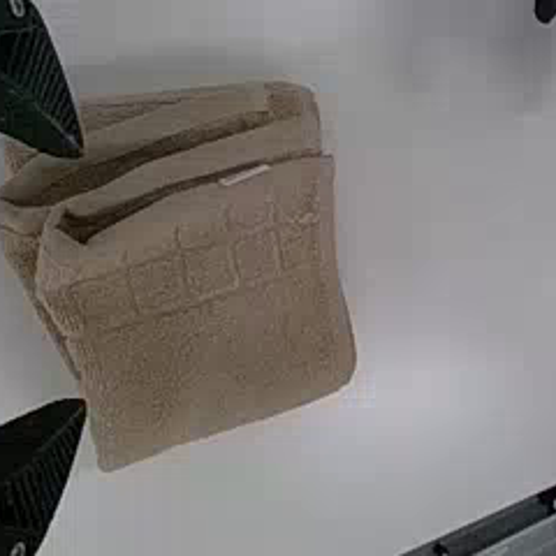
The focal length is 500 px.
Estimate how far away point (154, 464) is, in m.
0.35
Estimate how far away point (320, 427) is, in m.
0.40
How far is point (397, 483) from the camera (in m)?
0.45
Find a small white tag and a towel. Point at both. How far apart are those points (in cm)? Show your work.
Small white tag: pixel (260, 167), depth ≈ 26.6 cm
Towel: pixel (165, 235), depth ≈ 25.9 cm
Gap in the image plane ≈ 6.1 cm
Depth gap = 26.6 - 25.9 = 0.7 cm
Straight-line distance = sqrt(gap in the image plane^2 + depth gap^2) = sqrt(6.1^2 + 0.7^2) = 6.1 cm
